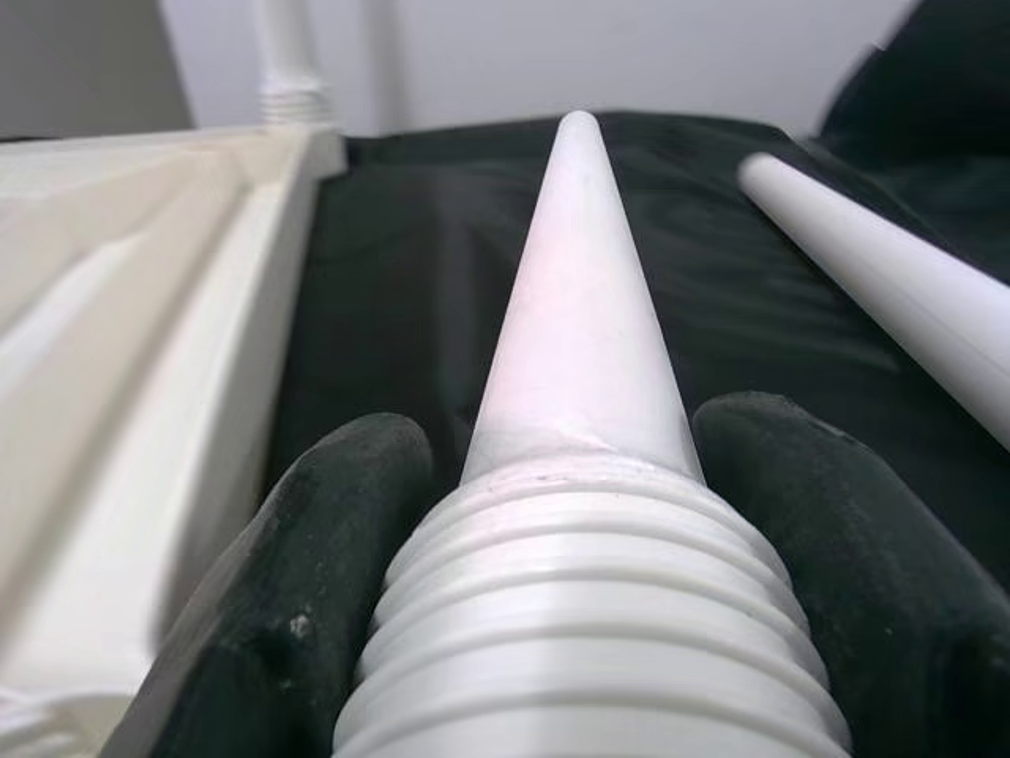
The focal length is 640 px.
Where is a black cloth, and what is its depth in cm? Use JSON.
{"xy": [250, 679], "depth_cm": 5.7}
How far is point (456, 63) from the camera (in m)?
0.560
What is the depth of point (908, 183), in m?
0.376
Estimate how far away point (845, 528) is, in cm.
6.3
